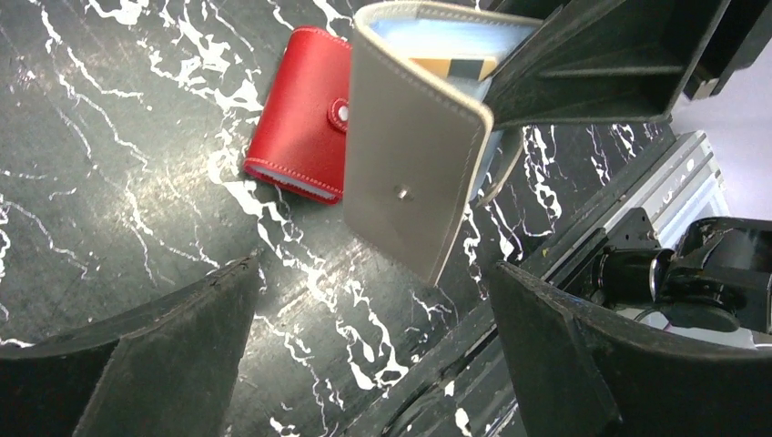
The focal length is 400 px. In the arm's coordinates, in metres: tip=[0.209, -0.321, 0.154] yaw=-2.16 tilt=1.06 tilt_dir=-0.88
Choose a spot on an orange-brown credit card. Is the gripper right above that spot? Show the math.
Orange-brown credit card: pixel (452, 69)
Spot straight below the gripper: (283, 267)
Error right in the image ≈ 0.023 m
Error up in the image ≈ 0.075 m
Image right, in the arm's axes = (cos(yaw), sin(yaw)) = (cos(-2.16), sin(-2.16)) = (-0.556, -0.831)
Image up, in the arm's axes = (-sin(yaw), cos(yaw)) = (0.831, -0.556)
Move = error right × image right + error up × image up = 0.023 × (-0.556, -0.831) + 0.075 × (0.831, -0.556) = (0.050, -0.061) m
Goal = tip + move = (0.209, -0.321) + (0.050, -0.061) = (0.259, -0.382) m
Length of the move = √(0.050² + (-0.061)²) = 0.079 m
Lined up (within 0.02 m)? 0.079 ≥ 0.02, so no
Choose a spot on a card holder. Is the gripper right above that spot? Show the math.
Card holder: pixel (410, 173)
Spot straight below the gripper: (283, 267)
Error right in the image ≈ 0.008 m
Error up in the image ≈ 0.034 m
Image right, in the arm's axes = (cos(yaw), sin(yaw)) = (cos(-2.16), sin(-2.16)) = (-0.556, -0.831)
Image up, in the arm's axes = (-sin(yaw), cos(yaw)) = (0.831, -0.556)
Move = error right × image right + error up × image up = 0.008 × (-0.556, -0.831) + 0.034 × (0.831, -0.556) = (0.024, -0.026) m
Goal = tip + move = (0.209, -0.321) + (0.024, -0.026) = (0.233, -0.347) m
Length of the move = √(0.024² + (-0.026)²) = 0.035 m
Lined up (within 0.02 m)? 0.035 ≥ 0.02, so no
